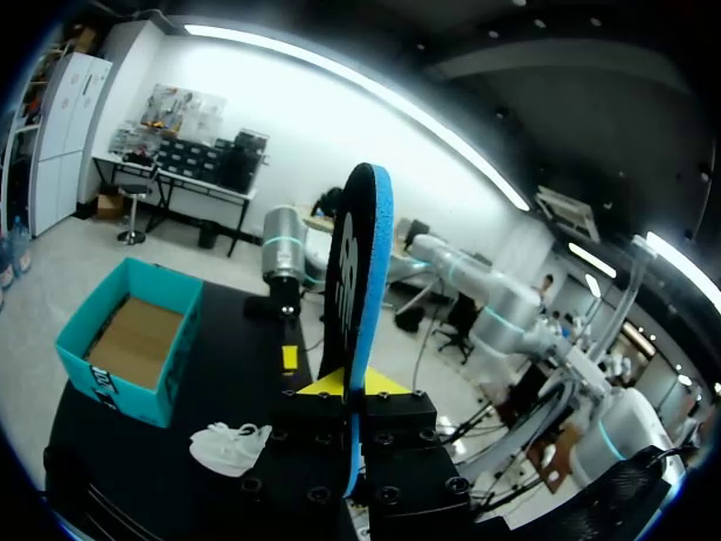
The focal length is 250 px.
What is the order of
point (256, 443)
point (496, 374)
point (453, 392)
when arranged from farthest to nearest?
1. point (496, 374)
2. point (453, 392)
3. point (256, 443)

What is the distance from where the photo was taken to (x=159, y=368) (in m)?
0.435

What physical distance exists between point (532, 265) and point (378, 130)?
13.493 feet

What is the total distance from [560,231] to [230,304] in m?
5.977

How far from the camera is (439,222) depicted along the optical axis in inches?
150.51

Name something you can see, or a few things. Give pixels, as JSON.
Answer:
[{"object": "blue insole", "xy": [359, 282]}]

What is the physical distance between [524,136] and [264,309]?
417.7cm

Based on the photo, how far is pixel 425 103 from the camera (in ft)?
8.385

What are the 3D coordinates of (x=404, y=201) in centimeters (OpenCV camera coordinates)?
(65.1, -101.1, 348.5)

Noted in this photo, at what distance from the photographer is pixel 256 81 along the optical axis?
7.057 feet

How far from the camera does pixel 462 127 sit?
2814 mm

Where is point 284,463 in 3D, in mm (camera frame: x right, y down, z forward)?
(-24, 62, 59)

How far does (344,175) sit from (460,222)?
2169mm

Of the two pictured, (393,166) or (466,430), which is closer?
(466,430)

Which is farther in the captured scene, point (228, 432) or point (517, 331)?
point (517, 331)

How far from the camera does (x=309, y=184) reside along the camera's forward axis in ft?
9.740

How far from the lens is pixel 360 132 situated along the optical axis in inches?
112.96

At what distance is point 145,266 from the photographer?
528 mm
